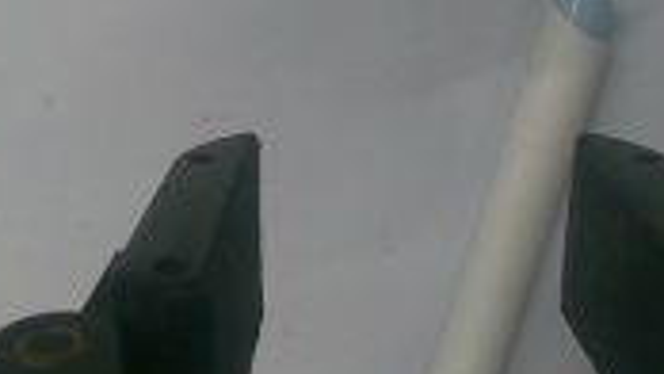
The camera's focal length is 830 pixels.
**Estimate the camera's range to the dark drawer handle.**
I don't see a dark drawer handle.

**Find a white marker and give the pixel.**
(494, 303)

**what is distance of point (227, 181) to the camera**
96 mm.

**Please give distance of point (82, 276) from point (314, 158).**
60 mm.

